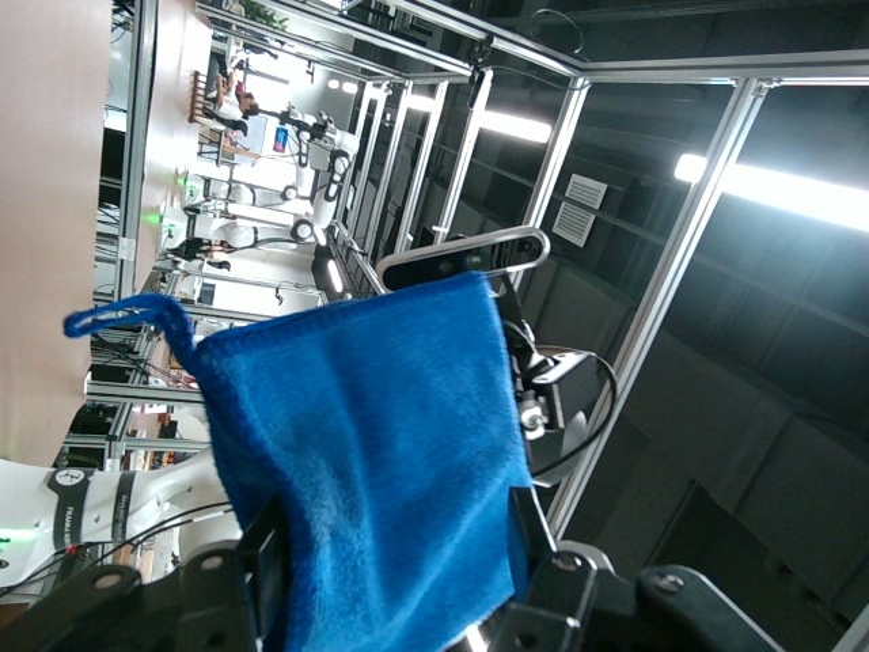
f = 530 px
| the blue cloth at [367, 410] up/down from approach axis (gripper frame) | Up 4 cm. |
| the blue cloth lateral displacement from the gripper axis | Left 1 cm. |
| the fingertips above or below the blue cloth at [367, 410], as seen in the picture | Below. |
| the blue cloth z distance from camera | 15 cm. |
